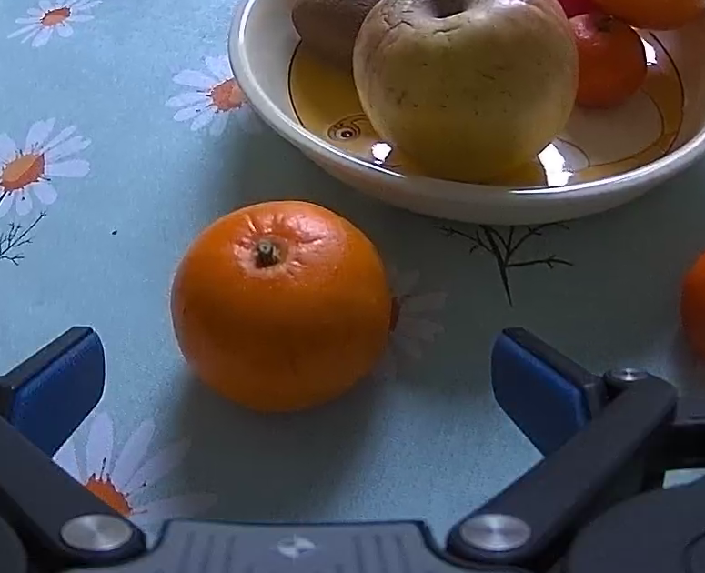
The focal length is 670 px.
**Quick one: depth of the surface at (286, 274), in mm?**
162mm

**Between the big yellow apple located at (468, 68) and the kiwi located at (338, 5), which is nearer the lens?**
The big yellow apple

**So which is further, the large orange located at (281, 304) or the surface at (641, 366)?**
The surface at (641, 366)

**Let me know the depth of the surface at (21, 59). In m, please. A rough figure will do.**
0.31m

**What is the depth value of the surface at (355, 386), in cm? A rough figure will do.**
19cm

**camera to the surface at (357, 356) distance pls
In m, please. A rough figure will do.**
0.17m

